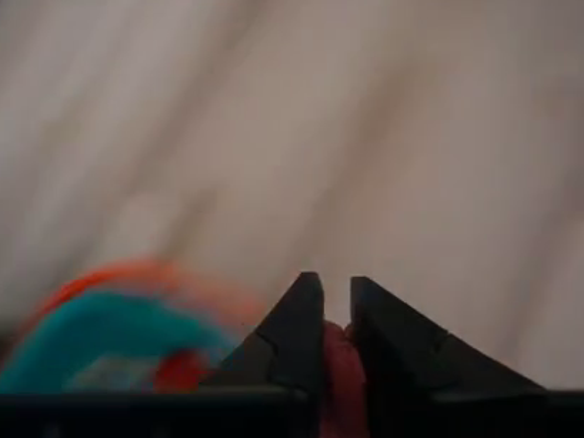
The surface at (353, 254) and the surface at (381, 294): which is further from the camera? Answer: I'd go with the surface at (353, 254).
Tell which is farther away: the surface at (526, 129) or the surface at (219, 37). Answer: The surface at (219, 37) is more distant.
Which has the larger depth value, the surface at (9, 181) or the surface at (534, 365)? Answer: The surface at (9, 181) is further.
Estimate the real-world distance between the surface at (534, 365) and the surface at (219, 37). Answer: About 309 millimetres, straight-line.
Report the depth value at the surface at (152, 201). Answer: It's about 332 millimetres away.
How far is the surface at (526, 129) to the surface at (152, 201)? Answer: I get 253 millimetres.
